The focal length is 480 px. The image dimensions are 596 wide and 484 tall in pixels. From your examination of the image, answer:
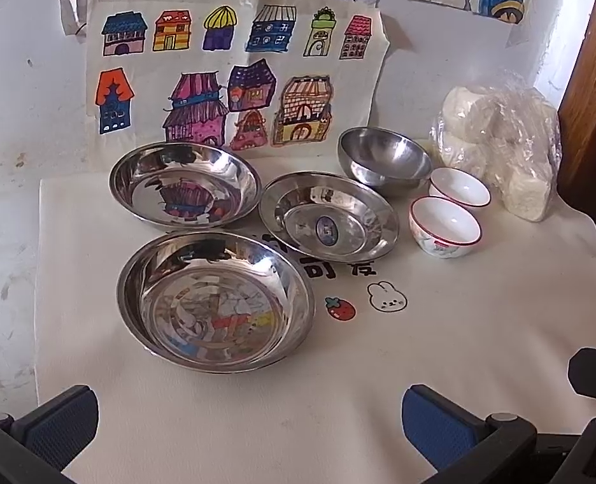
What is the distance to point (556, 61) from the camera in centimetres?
67.2

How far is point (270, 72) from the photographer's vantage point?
54.6 cm

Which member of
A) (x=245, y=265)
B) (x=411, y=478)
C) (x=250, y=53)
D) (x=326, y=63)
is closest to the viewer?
(x=411, y=478)

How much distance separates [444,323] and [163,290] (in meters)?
0.264

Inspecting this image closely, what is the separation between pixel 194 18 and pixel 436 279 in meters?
0.380

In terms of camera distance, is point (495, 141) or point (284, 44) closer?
point (284, 44)

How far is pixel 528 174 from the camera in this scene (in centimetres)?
58.3

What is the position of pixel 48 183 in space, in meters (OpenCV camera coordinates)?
(-0.287, -0.072, 0.496)

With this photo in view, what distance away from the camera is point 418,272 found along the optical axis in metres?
0.495

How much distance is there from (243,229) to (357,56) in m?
0.274

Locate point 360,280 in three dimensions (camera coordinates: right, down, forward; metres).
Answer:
(0.062, 0.038, 0.470)

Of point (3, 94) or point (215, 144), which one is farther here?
point (215, 144)

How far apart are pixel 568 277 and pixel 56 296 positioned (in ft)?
1.925

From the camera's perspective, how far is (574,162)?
2.251 ft

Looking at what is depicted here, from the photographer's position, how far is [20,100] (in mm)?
438

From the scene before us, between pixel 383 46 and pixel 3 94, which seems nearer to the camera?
pixel 3 94

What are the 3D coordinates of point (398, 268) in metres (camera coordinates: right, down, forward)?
(0.106, 0.027, 0.494)

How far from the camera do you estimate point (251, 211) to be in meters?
0.484

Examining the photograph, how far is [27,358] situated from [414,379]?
0.627 metres

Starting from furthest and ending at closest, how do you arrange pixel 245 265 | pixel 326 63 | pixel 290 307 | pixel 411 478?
pixel 326 63 > pixel 245 265 > pixel 290 307 > pixel 411 478

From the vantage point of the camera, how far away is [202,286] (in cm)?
40.9

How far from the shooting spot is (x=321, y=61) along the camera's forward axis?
1.846ft

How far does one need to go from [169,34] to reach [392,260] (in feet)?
1.119
